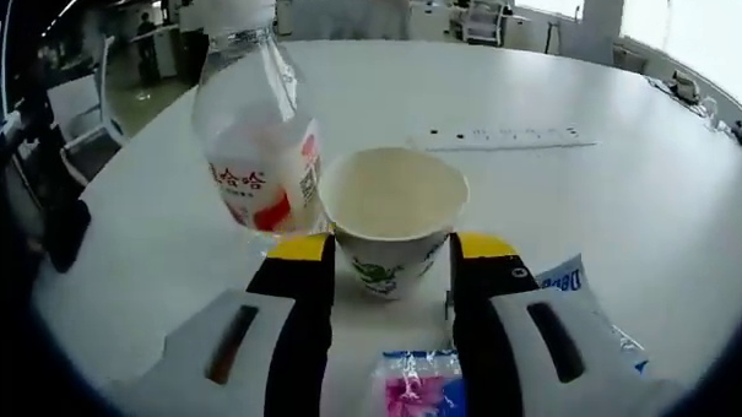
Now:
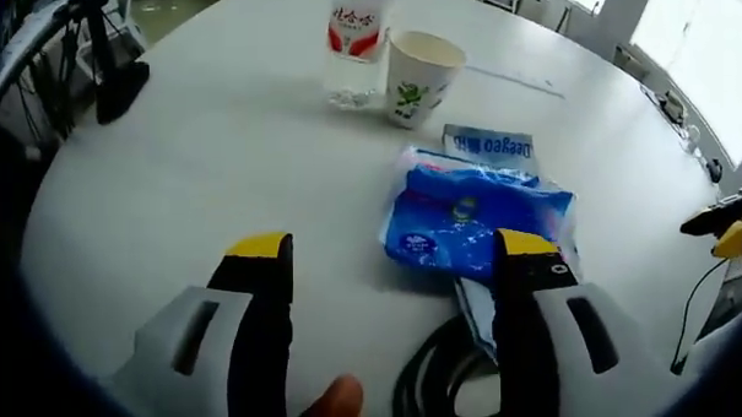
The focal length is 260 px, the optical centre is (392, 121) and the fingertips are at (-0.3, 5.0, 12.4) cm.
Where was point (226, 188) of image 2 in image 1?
out of view
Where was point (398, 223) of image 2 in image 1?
out of view
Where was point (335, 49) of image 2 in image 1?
[239, 222]
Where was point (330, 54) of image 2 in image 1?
[240, 226]
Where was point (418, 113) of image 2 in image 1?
[400, 287]
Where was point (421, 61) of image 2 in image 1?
[374, 241]
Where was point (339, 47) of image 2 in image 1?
[241, 219]
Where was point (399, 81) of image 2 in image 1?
[351, 256]
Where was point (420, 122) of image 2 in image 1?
[407, 290]
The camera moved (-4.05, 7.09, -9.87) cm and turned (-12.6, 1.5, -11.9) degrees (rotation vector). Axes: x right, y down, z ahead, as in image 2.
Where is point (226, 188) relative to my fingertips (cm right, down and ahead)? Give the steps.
Match in image 1: out of view, so can't triangulate
Depth by eye ≈ 16.6 cm
Right of the camera ≈ -12.9 cm
Down from the camera ≈ 5.2 cm
From the fingertips = (right, down, depth) - fingertips = (-12.9, 5.2, 16.6) - (-0.3, 5.0, 12.4) = (-12.6, 0.2, 4.2) cm
Would the fingertips close on that exact spot? no
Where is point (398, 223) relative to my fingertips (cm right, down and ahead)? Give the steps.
Match in image 1: out of view, so can't triangulate
Depth by eye ≈ 14.5 cm
Right of the camera ≈ 0.4 cm
Down from the camera ≈ 6.1 cm
From the fingertips = (right, down, depth) - fingertips = (0.4, 6.1, 14.5) - (-0.3, 5.0, 12.4) = (0.7, 1.1, 2.1) cm
Would the fingertips close on that exact spot? no
